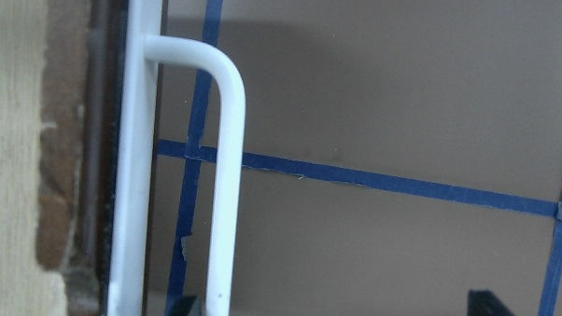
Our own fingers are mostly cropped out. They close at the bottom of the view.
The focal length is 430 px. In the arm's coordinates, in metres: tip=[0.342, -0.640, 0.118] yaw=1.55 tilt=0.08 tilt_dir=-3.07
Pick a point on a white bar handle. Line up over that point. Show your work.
White bar handle: pixel (147, 49)
Where the gripper would land: (321, 232)
Error right in the image ≈ -0.054 m
Error up in the image ≈ 0.088 m
Image right, in the arm's axes = (cos(yaw), sin(yaw)) = (cos(1.55), sin(1.55)) = (0.021, 1.000)
Image up, in the arm's axes = (-sin(yaw), cos(yaw)) = (-1.000, 0.021)
Move = error right × image right + error up × image up = -0.054 × (0.021, 1.000) + 0.088 × (-1.000, 0.021) = (-0.089, -0.052) m
Target = tip + move = (0.342, -0.640) + (-0.089, -0.052) = (0.253, -0.692) m
Length of the move = √((-0.089)² + (-0.052)²) = 0.103 m
Lined up before moving (within 0.02 m)? 0.103 ≥ 0.02, so no
